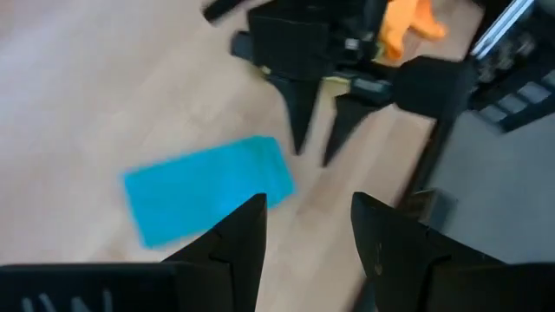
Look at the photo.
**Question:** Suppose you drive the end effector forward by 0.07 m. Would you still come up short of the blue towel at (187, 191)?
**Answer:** Yep

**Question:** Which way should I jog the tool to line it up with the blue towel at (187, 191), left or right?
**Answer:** left

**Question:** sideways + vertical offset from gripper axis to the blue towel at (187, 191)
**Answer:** 0.107 m to the left; 0.077 m down

